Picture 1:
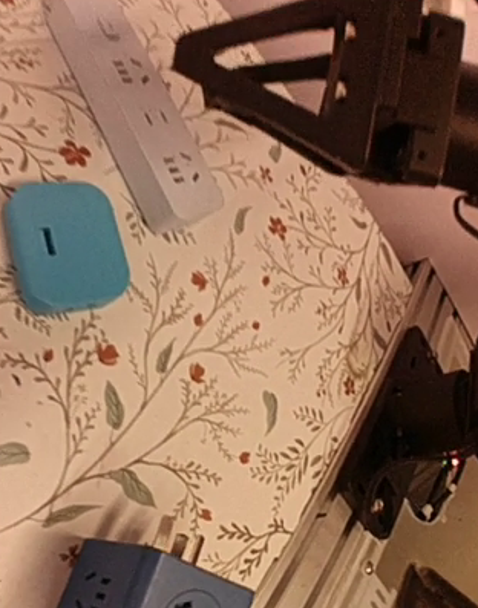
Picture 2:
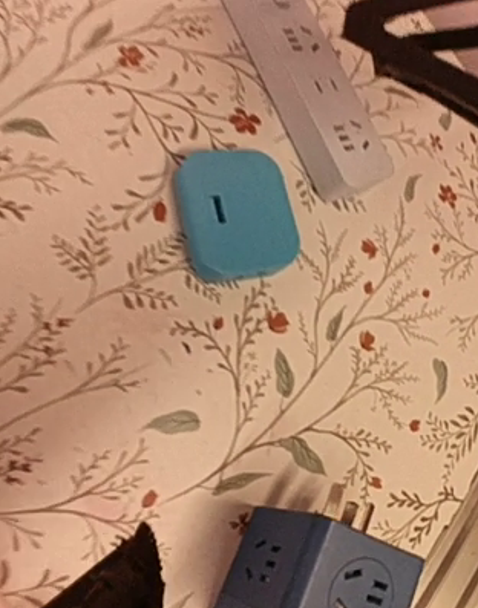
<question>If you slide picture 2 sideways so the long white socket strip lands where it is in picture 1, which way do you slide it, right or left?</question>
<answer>Left.</answer>
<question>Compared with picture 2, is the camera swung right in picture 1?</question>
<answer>Yes.</answer>
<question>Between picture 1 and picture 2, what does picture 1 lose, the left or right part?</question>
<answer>Left.</answer>
